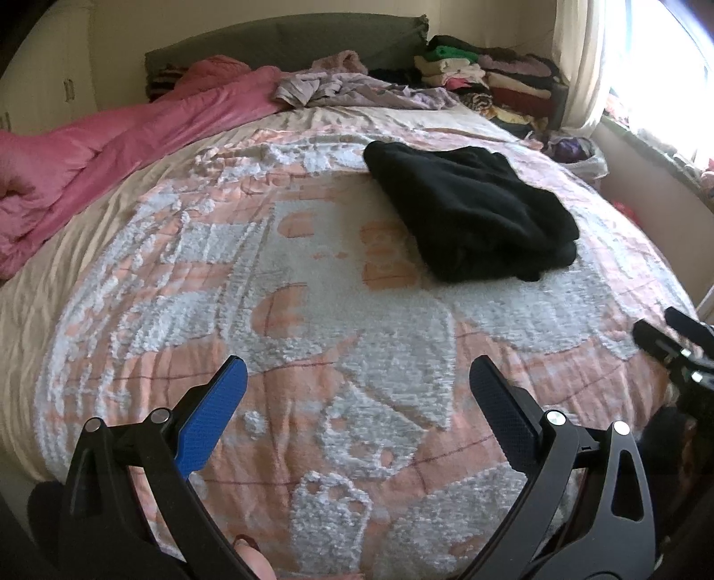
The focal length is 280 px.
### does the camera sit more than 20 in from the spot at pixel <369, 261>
no

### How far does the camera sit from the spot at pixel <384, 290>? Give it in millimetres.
222 mm

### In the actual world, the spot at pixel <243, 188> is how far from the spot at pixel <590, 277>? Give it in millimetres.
461 mm

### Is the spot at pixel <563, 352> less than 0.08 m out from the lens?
no

